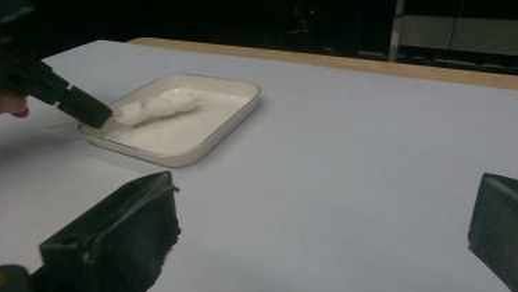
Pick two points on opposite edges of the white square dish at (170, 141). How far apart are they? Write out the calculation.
Real size ~ 15.8 cm
Edges: (118, 151), (247, 82)
Apparent size = sqrt((247 - 118)**2 + (151 - 82)**2) = 146 px
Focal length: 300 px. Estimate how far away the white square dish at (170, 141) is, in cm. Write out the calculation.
Depth = focal length * real size / apparent size = 300 * 15.8 / 146 = 32.5 cm
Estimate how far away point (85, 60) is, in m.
0.518
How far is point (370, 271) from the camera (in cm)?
18.0
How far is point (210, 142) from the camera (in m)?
0.273
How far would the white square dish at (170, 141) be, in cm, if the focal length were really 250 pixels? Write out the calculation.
Depth = focal length * real size / apparent size = 250 * 15.8 / 146 = 27.1 cm
